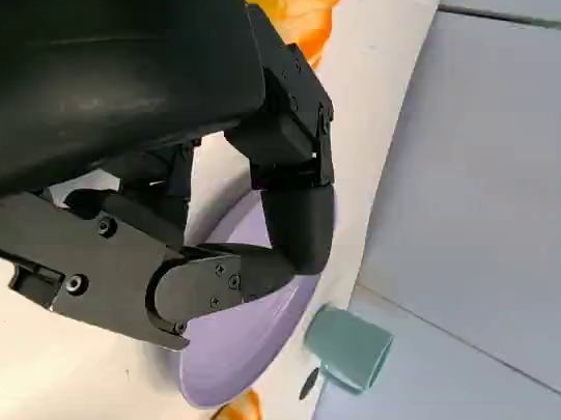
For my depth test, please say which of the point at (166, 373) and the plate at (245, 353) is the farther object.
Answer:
The plate at (245, 353)
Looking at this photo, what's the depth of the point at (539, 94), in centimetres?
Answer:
About 43.7 centimetres
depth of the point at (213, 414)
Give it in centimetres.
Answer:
About 38.4 centimetres
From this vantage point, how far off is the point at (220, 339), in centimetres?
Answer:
About 33.3 centimetres
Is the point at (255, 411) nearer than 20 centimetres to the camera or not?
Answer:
No
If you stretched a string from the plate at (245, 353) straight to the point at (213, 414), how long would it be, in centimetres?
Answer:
About 7.4 centimetres
